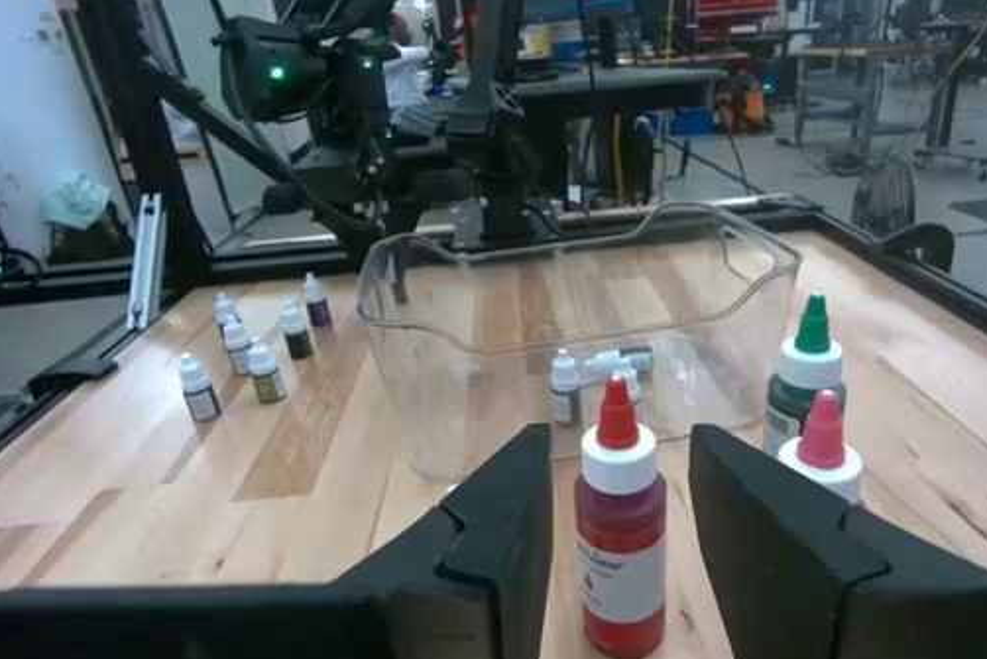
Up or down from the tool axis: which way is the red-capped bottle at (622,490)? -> down
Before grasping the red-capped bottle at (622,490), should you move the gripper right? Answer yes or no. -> yes
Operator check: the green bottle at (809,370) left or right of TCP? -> right
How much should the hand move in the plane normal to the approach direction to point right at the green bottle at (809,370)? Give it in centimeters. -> 10.0 cm to the right; 5.8 cm down
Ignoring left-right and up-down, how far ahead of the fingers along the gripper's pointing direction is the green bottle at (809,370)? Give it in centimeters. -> around 16.4 cm
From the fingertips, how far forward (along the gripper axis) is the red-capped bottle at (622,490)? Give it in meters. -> around 0.094 m
